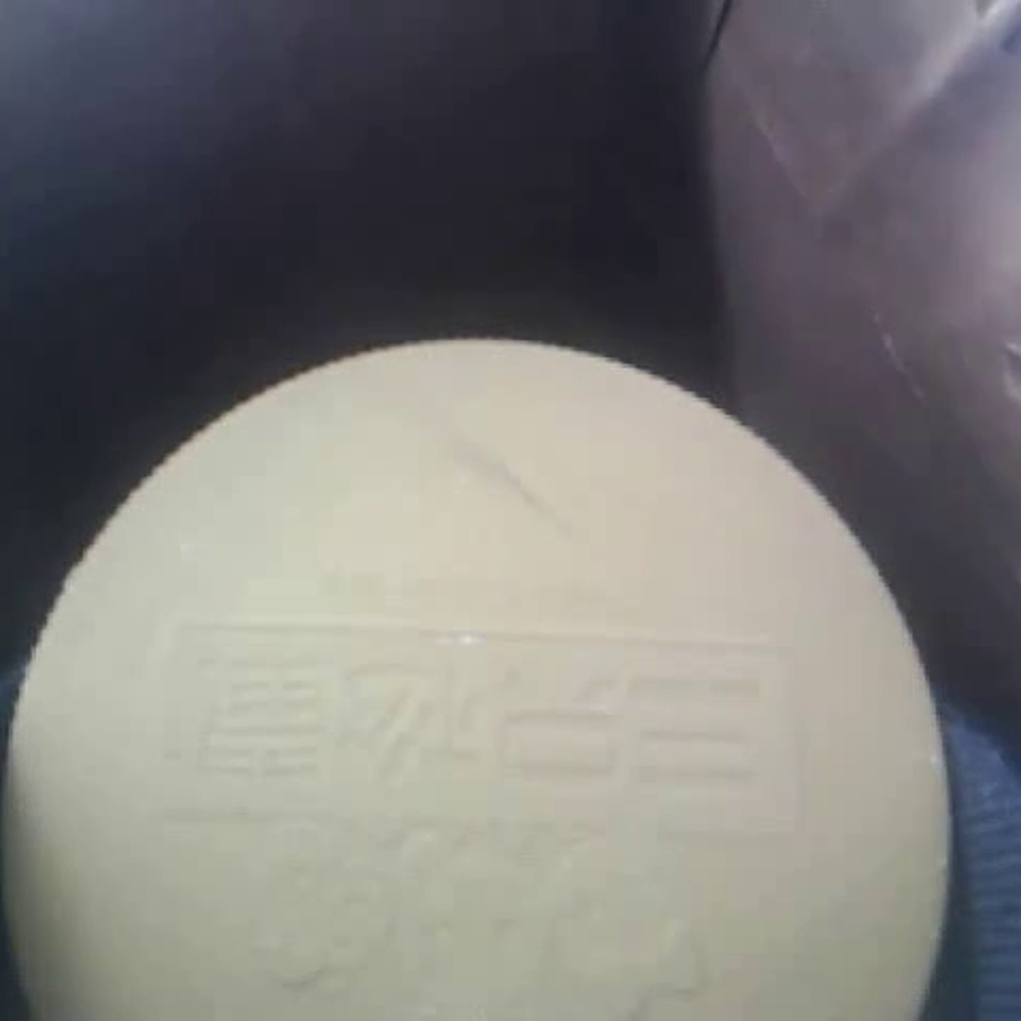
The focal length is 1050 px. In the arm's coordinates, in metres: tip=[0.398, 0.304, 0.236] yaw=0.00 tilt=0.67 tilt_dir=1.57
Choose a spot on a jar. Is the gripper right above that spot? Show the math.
Jar: at (477, 703)
Spot straight below the gripper: (479, 742)
Gap right in the image ≈ -0.001 m
Gap up in the image ≈ 0.001 m
Image right, in the arm's axes = (cos(yaw), sin(yaw)) = (cos(0.00), sin(0.00)) = (1.000, 0.000)
Image up, in the arm's axes = (-sin(yaw), cos(yaw)) = (0.000, 1.000)
Move = gap right · image right + gap up · image up = -0.001 · (1.000, 0.000) + 0.001 · (0.000, 1.000) = (-0.001, 0.001) m
Target = tip + move = (0.398, 0.304) + (-0.001, 0.001) = (0.397, 0.305) m
Length of the move = √((-0.001)² + 0.001²) = 0.001 m
Lined up (within 0.02 m)? 0.001 < 0.02, so yes
